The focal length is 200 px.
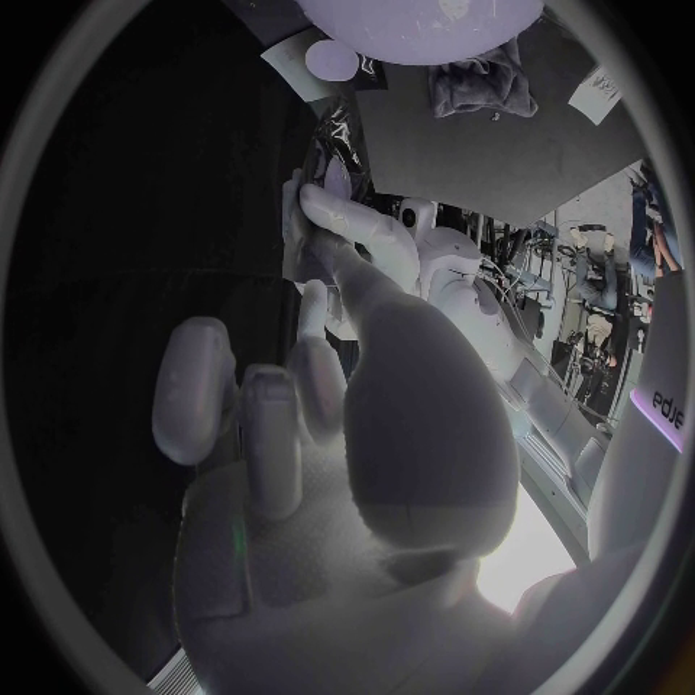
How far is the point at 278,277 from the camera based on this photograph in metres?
0.81

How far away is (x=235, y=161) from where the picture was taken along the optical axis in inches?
17.63

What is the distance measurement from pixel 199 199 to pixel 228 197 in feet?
0.34

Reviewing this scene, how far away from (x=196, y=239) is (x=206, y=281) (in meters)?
0.10

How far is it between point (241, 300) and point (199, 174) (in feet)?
1.20

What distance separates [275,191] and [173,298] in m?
0.51

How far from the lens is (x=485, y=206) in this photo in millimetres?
452

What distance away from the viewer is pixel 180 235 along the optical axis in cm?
36.9

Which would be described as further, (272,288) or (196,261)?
(272,288)

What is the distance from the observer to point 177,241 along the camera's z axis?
366mm

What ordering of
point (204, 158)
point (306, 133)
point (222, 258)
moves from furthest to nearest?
point (306, 133)
point (222, 258)
point (204, 158)

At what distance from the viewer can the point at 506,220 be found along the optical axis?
1.511 ft

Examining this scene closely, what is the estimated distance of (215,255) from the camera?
1.610 feet

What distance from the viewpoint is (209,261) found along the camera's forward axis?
0.48 m

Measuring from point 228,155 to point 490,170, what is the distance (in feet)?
2.33

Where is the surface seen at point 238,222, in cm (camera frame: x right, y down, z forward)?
(-33.9, -32.7, 53.8)

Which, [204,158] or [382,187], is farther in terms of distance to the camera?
[382,187]

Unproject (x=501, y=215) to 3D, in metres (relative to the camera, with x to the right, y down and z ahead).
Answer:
(0.510, -0.338, 0.445)

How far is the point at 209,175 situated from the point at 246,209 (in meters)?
0.17

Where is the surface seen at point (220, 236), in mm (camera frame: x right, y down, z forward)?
(-368, -268, 491)

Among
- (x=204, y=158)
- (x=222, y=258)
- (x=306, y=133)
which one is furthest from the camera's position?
(x=306, y=133)

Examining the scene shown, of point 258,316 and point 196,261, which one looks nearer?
point 196,261

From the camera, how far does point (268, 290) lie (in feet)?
2.54
